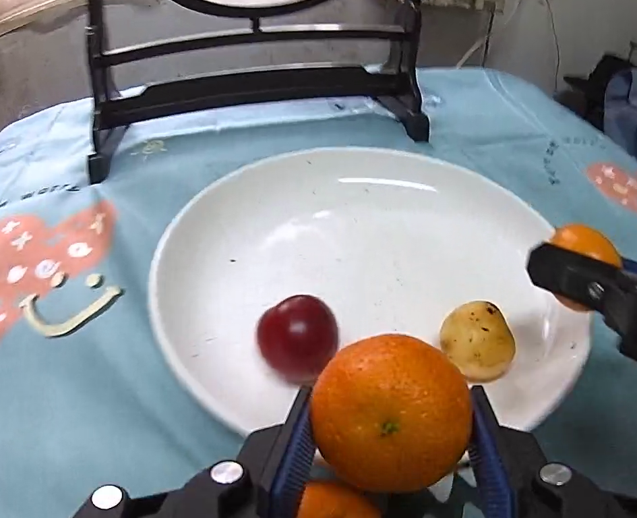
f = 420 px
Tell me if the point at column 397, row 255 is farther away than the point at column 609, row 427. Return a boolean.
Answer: true
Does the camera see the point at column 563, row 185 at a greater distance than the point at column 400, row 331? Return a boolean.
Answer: true
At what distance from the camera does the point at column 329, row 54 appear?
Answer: The point at column 329, row 54 lies at roughly 99.5 centimetres from the camera.
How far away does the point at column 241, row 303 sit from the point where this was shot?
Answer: The camera's distance to the point at column 241, row 303 comes out to 24.0 centimetres.
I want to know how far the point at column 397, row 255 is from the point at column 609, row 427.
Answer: The actual distance between the point at column 397, row 255 and the point at column 609, row 427 is close to 17.2 centimetres.
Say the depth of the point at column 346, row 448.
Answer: The camera's distance to the point at column 346, row 448 comes out to 9.3 centimetres.
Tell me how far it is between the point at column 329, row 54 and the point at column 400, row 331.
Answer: The real-world distance between the point at column 329, row 54 and the point at column 400, row 331 is approximately 96.3 centimetres.
